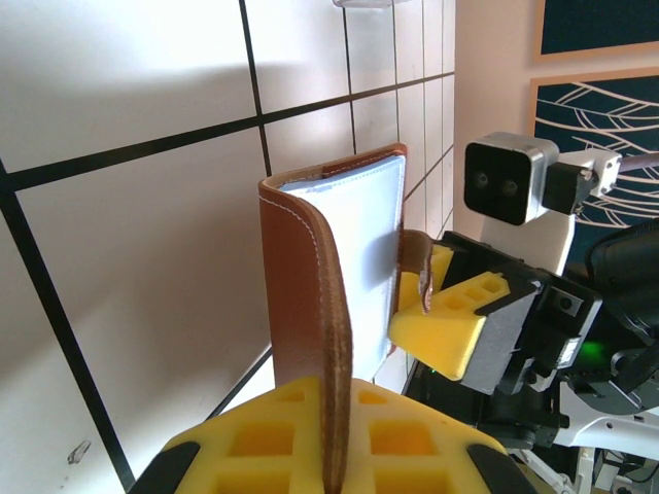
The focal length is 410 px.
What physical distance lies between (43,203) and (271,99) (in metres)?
0.105

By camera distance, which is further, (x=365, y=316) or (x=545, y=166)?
(x=545, y=166)

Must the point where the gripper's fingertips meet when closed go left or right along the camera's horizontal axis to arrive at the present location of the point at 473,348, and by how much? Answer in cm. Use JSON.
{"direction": "right", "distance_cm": 6.2}

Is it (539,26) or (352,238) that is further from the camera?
(539,26)

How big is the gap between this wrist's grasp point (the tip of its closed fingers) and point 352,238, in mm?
65

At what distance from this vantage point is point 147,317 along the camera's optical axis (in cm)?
12.3

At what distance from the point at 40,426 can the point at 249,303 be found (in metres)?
0.085

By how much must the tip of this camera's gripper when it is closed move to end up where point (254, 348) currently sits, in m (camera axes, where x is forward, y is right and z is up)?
(0.084, -0.033, -0.009)

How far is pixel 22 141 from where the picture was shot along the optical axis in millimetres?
89

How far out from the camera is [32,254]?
92 mm

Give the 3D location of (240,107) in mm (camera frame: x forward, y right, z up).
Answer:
(155, -33, 54)

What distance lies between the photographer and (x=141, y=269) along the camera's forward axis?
0.120 m

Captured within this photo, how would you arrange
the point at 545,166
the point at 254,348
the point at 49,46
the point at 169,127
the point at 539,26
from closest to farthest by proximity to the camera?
1. the point at 49,46
2. the point at 169,127
3. the point at 254,348
4. the point at 545,166
5. the point at 539,26

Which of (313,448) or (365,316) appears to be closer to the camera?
(313,448)

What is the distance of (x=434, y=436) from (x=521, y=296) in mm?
137

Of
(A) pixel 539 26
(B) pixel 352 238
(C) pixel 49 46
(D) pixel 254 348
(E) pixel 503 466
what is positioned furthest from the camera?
(A) pixel 539 26

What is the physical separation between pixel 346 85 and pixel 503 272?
139 mm

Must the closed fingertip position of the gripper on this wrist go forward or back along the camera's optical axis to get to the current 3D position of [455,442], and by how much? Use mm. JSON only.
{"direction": "back", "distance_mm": 30}

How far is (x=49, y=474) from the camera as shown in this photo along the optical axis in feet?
0.327

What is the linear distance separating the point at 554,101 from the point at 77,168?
0.658m

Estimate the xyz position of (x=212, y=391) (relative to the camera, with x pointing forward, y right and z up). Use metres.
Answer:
(0.154, -0.044, -0.054)

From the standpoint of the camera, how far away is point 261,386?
18.4 cm

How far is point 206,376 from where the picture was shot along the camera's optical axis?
0.150 meters

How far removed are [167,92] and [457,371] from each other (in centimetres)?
15.5

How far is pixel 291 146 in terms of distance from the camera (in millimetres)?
192

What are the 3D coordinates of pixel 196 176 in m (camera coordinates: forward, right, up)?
(0.137, -0.044, 0.025)

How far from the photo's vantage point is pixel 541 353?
0.695ft
